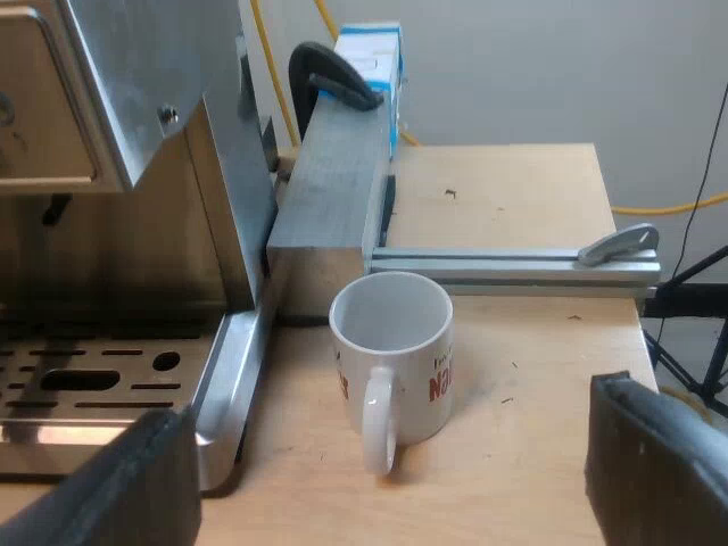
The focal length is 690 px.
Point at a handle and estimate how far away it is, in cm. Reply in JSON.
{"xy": [378, 415], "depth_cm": 41.0}
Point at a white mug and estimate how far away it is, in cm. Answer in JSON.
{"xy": [390, 319], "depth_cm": 50.3}
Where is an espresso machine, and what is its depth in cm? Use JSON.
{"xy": [140, 287], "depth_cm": 52.5}
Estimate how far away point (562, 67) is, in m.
1.199
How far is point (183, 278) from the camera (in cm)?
51.6
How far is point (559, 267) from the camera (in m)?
0.577
